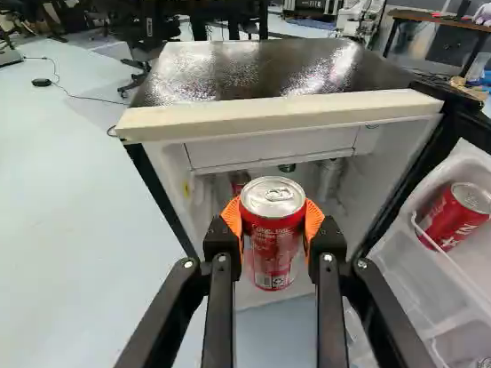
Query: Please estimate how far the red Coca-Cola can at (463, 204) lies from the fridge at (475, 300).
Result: Approx. 13 cm
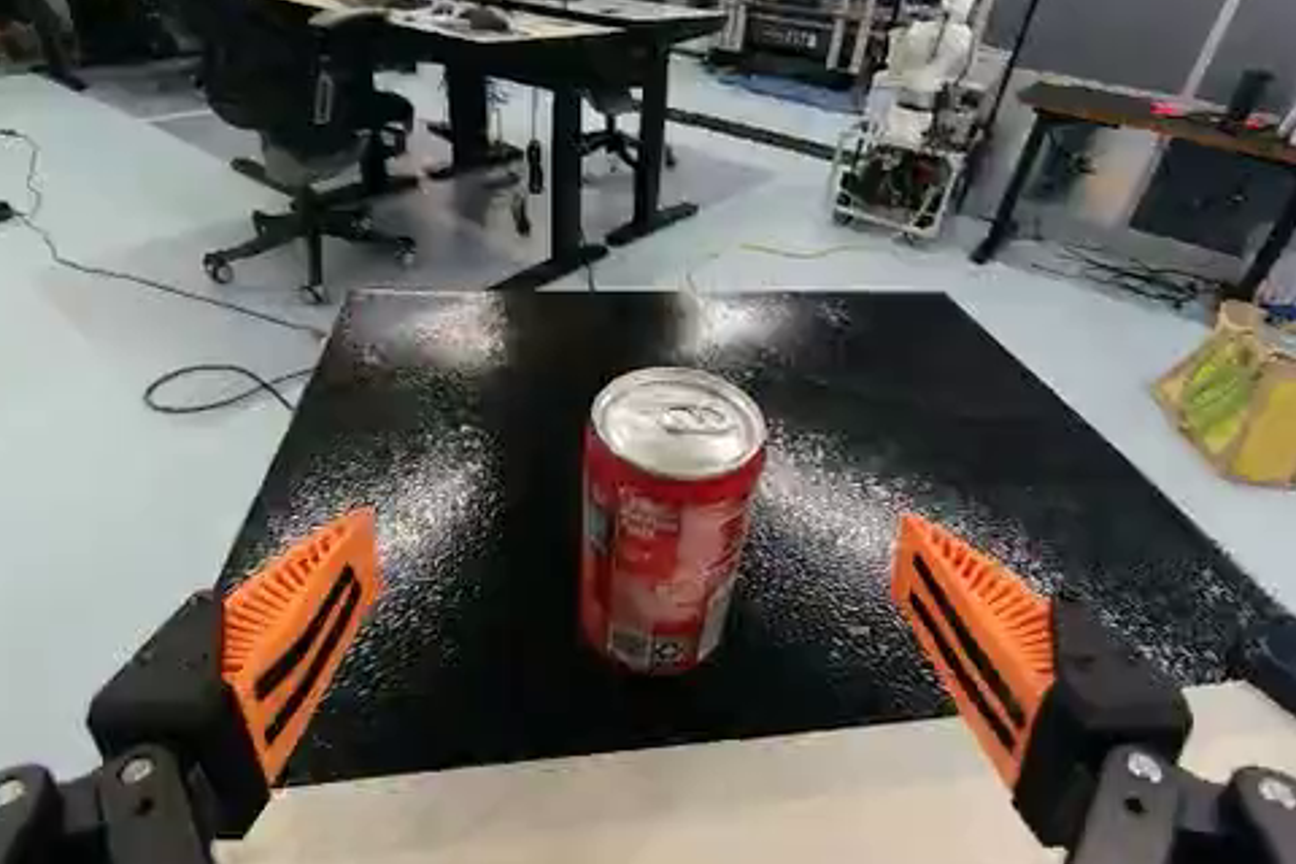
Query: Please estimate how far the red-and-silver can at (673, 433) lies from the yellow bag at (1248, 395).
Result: Approx. 212 cm
